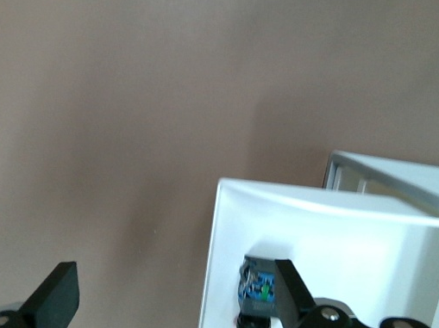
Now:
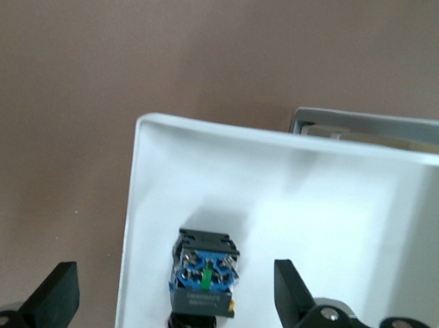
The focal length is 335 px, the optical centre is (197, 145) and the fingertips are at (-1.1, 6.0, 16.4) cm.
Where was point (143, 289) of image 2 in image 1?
[219, 297]
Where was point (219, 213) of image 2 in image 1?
[272, 245]
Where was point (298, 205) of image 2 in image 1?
[331, 241]
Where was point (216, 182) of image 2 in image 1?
[271, 224]
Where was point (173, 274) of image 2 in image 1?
[241, 287]
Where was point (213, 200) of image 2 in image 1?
[268, 236]
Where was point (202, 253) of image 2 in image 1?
[262, 274]
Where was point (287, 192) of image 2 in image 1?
[322, 232]
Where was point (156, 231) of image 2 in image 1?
[229, 256]
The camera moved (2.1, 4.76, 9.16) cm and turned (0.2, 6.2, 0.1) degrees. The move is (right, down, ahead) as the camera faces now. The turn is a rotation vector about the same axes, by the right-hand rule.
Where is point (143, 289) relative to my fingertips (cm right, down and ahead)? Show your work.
Same point in image 1: (219, 297)
Lens distortion: small
Without the rotation = (219, 297) rotated by (-0.2, -6.2, -0.1) degrees = (183, 298)
Shift in x = 183 - 143 = 40 px
Pixels from centre = 183 - 197 = -14 px
Depth = (focal length * move right - pixels from centre * move ahead) / shift = (335 * 2.1 - (-14) * 9.16) / 40 = (703.5 - (-128.24)) / 40 = 831.74 / 40 = 20.8 cm
Right of the camera ~ -3.4 cm
Down from the camera ~ 9.1 cm
From the fingertips = (right, down, depth) - fingertips = (-3.4, 9.1, 20.8) - (-1.1, 6.0, 16.4) = (-2.3, 3.1, 4.4) cm
Is that point where the fingertips would close? no
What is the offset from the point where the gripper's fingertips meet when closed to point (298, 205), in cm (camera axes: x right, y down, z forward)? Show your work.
Same point in image 1: (331, 241)
Lens distortion: small
Without the rotation = (331, 241) rotated by (-0.2, -6.2, -0.1) degrees = (291, 239)
Shift in y = 239 - 205 = 34 px
Pixels from centre = 239 - 145 = 94 px
Depth = (focal length * move down - pixels from centre * move ahead) / shift = (335 * 4.76 - 94 * 9.16) / 34 = (1594.6 - 861.04) / 34 = 733.56 / 34 = 21.6 cm
Right of the camera = (x - centre x) * depth / focal length = (298 - 197) * 21.6 / 335 = 6.5 cm
Down from the camera = (y - centre y) * depth / focal length = (205 - 145) * 21.6 / 335 = 3.9 cm
From the fingertips = (right, down, depth) - fingertips = (6.5, 3.9, 21.6) - (-1.1, 6.0, 16.4) = (7.6, -2.1, 5.2) cm
Is that point where the fingertips would close? no
